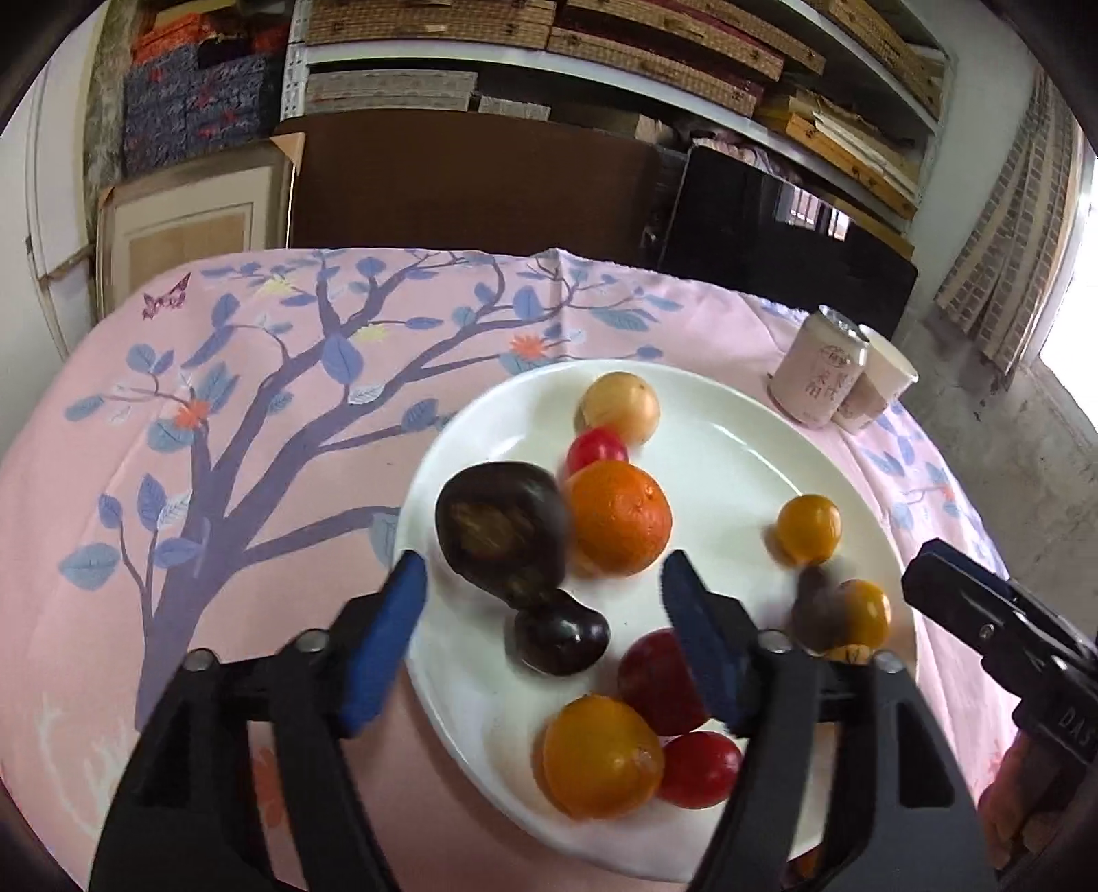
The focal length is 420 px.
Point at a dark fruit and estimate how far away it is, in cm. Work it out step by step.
Position in the image: (501, 515)
Endpoints: (438, 535), (569, 535)
Span in pixels = 569 − 438 = 131 px
Real span ≈ 4.0 cm
Depth = focal length × real span / span in pixels = 420 × 4.0 / 131 = 12.8 cm
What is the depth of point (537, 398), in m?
0.21
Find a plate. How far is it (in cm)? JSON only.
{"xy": [726, 460], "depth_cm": 23.6}
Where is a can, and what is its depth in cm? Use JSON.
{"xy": [821, 366], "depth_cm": 27.4}
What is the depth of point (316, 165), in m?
0.67
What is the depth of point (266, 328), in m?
0.24
